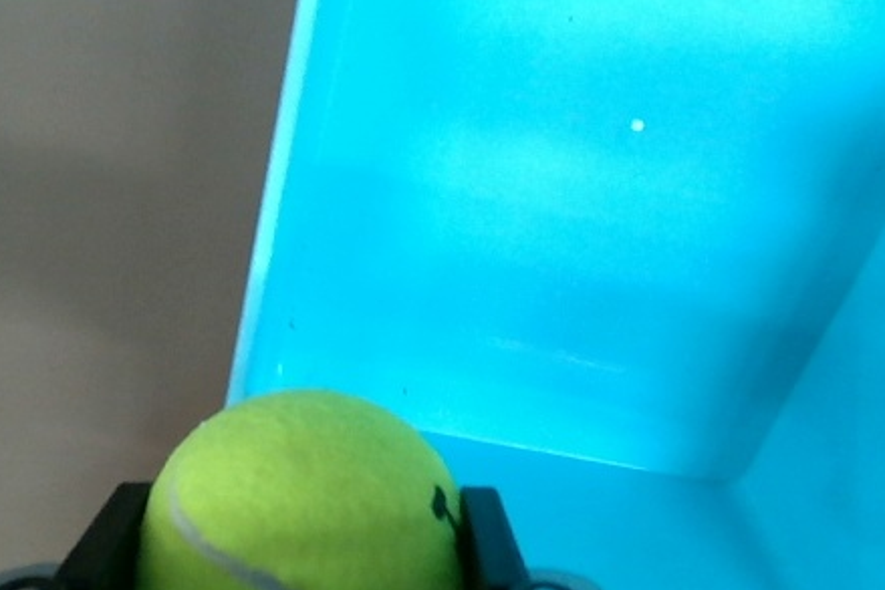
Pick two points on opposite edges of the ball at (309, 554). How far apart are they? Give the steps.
Real span: about 5.6 cm
Opposite edges: (140, 554), (458, 554)
Span in pixels = 458 - 140 = 318 px
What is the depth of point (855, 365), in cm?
29.6
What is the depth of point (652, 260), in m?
0.307
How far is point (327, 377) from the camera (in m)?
0.333
